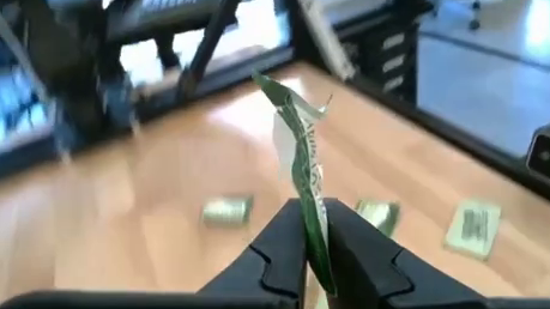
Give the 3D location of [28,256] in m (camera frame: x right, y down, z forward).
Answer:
(-0.263, 0.109, 0.403)

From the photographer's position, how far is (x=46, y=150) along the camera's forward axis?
1.836ft

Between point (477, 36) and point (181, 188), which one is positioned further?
point (477, 36)

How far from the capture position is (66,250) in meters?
0.40

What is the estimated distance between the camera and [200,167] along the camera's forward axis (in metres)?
0.48

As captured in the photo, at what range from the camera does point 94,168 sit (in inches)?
20.64

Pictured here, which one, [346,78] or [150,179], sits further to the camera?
[346,78]

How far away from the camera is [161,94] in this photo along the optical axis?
625 mm

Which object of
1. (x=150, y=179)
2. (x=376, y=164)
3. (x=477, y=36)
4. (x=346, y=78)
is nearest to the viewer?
(x=376, y=164)

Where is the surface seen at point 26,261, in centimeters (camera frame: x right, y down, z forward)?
(-26.1, 11.3, 39.8)

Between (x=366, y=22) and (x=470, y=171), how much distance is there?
40.9 cm

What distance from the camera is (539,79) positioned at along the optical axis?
207.2cm

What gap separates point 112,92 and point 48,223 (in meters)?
0.24

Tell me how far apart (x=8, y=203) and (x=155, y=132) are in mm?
210

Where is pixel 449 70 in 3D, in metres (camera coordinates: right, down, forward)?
(1.043, -0.506, 2.336)

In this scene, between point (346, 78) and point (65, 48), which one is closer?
point (65, 48)

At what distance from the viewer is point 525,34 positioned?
8.325 feet

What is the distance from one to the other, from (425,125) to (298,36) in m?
0.29

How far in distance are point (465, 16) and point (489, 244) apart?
3138 millimetres

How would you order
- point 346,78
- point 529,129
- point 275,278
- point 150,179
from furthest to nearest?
1. point 529,129
2. point 346,78
3. point 150,179
4. point 275,278

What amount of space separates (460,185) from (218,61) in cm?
46.7

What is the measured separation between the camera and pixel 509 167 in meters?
0.37

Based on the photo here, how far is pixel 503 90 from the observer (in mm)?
2051
